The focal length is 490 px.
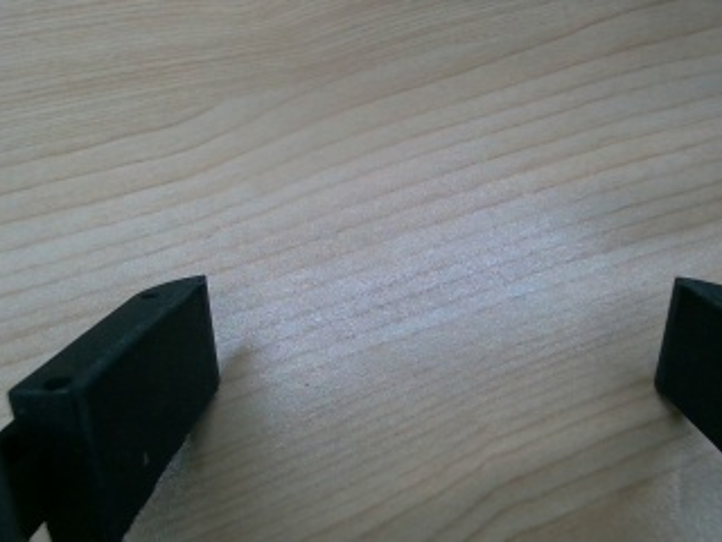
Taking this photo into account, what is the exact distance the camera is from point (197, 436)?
0.068m

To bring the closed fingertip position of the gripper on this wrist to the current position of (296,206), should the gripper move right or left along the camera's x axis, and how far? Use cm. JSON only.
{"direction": "left", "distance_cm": 2.7}

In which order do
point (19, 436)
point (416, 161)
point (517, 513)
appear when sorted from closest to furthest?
point (19, 436) → point (517, 513) → point (416, 161)

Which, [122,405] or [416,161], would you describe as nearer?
[122,405]

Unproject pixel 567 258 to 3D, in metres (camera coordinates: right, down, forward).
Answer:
(0.034, -0.002, 0.078)

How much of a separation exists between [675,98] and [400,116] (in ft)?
0.180

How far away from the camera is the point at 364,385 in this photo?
70mm

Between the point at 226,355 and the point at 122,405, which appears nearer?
the point at 122,405

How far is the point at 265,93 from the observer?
3.73 inches

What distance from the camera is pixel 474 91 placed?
9.4 centimetres

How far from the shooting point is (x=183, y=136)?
9.0 centimetres

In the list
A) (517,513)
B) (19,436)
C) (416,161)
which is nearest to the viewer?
(19,436)

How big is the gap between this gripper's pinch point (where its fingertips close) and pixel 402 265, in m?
0.036

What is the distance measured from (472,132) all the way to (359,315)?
42 millimetres

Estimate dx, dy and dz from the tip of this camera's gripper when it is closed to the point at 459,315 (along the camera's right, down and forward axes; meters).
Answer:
(-0.001, 0.000, -0.037)

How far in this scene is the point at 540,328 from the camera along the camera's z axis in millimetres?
73

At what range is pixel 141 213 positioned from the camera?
0.084 m

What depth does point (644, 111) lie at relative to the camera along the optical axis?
0.301ft

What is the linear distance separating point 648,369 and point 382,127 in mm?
60

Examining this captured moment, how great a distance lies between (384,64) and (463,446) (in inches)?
2.89

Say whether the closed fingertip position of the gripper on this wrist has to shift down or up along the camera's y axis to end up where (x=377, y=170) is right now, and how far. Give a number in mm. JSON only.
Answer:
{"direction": "up", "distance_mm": 24}

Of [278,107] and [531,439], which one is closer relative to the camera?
[531,439]

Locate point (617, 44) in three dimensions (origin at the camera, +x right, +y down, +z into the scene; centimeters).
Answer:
(5.4, -4.8, 10.0)

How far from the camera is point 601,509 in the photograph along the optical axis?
0.203 ft

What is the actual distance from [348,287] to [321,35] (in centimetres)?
5.8

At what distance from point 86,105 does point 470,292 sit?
79 millimetres

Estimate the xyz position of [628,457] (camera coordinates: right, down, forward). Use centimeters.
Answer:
(3.6, 2.5, 6.4)
